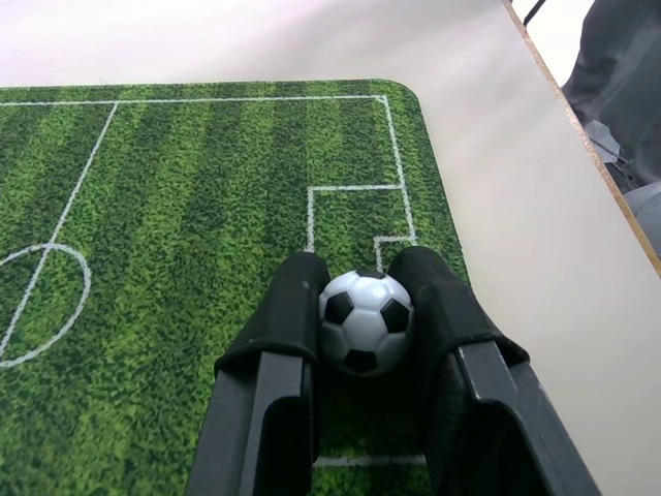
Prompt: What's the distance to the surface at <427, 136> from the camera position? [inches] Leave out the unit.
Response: 5.7

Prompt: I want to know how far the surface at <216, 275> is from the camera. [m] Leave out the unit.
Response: 0.108

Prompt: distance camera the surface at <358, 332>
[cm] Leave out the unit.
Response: 7.7

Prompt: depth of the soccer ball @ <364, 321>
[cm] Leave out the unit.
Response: 7.7

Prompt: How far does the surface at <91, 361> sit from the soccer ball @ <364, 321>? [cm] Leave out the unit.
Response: 6.6

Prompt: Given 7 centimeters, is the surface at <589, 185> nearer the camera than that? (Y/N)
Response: N.

